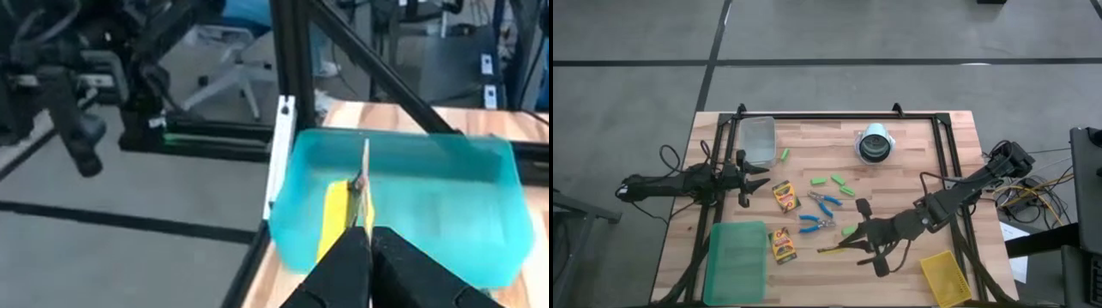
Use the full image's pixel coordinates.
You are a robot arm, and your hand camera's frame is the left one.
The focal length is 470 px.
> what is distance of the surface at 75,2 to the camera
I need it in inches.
~21.1 in.
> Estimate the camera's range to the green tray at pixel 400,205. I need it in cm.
~56.1 cm.
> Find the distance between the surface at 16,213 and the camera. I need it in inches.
~80.9 in.
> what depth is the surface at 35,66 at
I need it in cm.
~49.9 cm.
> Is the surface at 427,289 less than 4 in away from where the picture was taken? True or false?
True.
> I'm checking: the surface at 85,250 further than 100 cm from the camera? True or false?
True.
